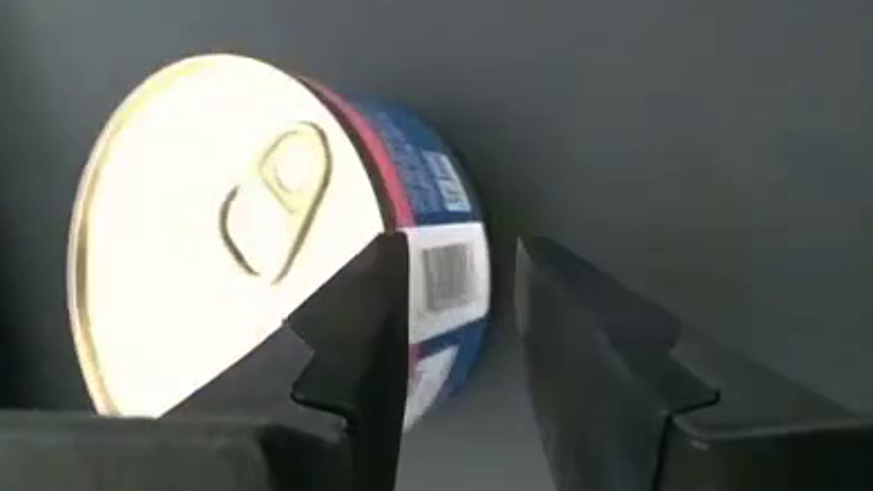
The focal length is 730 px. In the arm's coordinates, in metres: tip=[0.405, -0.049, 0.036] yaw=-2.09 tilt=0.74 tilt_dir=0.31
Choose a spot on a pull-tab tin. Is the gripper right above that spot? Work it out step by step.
Pull-tab tin: at (273, 201)
Spot straight below the gripper: (572, 263)
Offset right in the image ≈ -0.038 m
Offset up in the image ≈ 0.012 m
Image right, in the arm's axes = (cos(yaw), sin(yaw)) = (cos(-2.09), sin(-2.09)) = (-0.496, -0.868)
Image up, in the arm's axes = (-sin(yaw), cos(yaw)) = (0.868, -0.496)
Move = offset right × image right + offset up × image up = -0.038 × (-0.496, -0.868) + 0.012 × (0.868, -0.496) = (0.029, 0.027) m
Goal = tip + move = (0.405, -0.049) + (0.029, 0.027) = (0.434, -0.022) m
Length of the move = √(0.029² + 0.027²) = 0.040 m
Lined up (within 0.02 m)? 0.040 ≥ 0.02, so no
